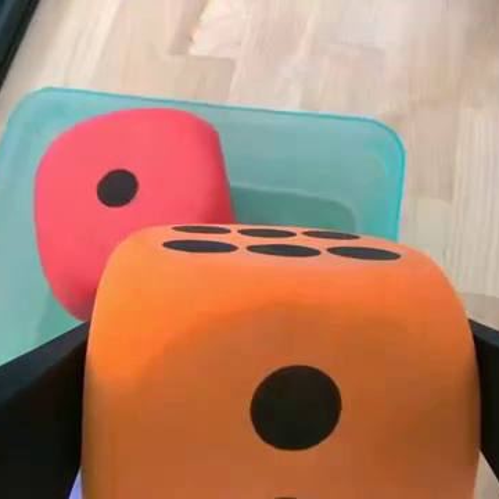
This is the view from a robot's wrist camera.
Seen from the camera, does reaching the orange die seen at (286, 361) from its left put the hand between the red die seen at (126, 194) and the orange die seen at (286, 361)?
Yes.
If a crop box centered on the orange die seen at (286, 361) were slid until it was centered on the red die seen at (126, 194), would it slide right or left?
Left.
